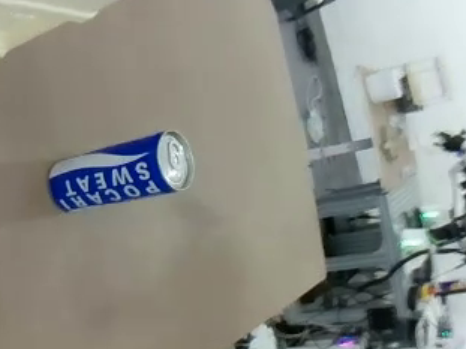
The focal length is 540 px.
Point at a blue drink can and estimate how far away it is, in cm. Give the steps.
Location: (149, 167)
Opposite edges: (114, 145), (127, 199)
Span in pixels = √((127 − 114)² + (199 − 145)²) = 56 px
Physical span ≈ 4.7 cm
Depth = focal length × physical span / span in pixels = 540 × 4.7 / 56 = 45.3 cm
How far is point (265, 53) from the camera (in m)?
0.970
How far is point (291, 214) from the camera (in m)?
0.951
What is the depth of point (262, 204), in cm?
86.1
